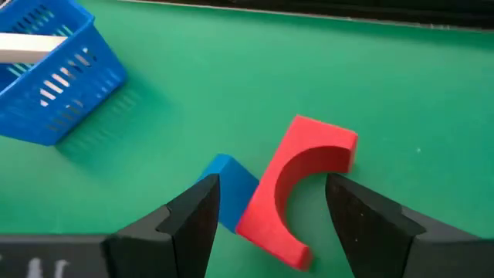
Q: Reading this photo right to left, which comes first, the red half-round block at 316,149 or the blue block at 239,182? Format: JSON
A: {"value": "the red half-round block"}
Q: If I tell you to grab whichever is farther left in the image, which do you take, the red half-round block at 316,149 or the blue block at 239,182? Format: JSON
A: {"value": "the blue block"}
